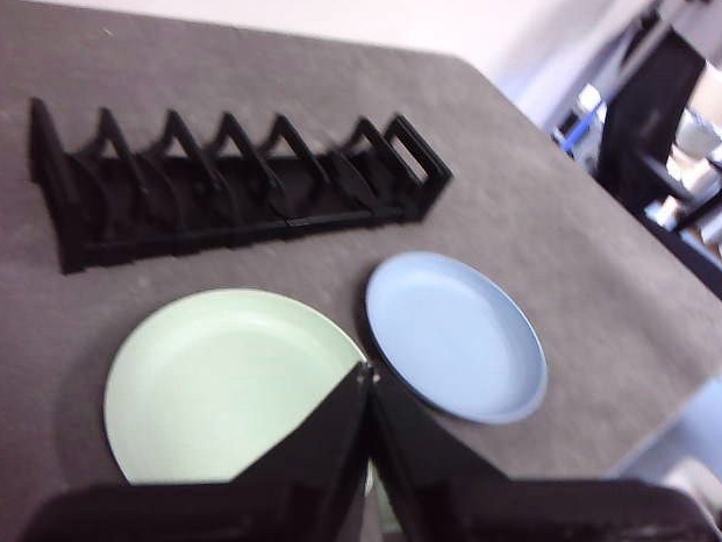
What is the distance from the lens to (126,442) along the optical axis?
0.338 meters

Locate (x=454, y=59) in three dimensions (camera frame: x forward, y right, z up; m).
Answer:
(1.102, 0.194, 0.440)

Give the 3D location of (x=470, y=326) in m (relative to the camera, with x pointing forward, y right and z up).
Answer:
(0.560, 0.116, -0.059)

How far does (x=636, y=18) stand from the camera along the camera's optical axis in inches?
55.61

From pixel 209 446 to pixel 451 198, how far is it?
482 millimetres

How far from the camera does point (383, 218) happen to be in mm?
607

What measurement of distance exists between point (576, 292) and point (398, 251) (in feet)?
0.869

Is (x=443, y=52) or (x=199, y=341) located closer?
(x=199, y=341)

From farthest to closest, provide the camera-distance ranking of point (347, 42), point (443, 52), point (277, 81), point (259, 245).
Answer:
point (443, 52)
point (347, 42)
point (277, 81)
point (259, 245)

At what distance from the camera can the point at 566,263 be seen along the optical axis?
0.737 meters

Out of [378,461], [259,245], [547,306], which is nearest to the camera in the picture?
[378,461]

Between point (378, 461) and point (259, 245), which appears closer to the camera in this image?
point (378, 461)

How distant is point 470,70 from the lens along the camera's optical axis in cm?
110.0

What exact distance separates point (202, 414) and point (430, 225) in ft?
1.257

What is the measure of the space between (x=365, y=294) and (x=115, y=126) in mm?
257

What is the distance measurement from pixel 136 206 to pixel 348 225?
23.0 centimetres

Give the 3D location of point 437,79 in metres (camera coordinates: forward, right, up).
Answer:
(0.993, 0.144, 0.360)

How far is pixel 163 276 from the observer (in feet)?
1.471

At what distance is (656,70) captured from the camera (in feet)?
4.995

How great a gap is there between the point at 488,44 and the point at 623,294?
69.1cm

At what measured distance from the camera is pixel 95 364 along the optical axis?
37.8 cm

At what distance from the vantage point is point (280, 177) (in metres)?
0.582

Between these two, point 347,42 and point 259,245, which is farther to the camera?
point 347,42
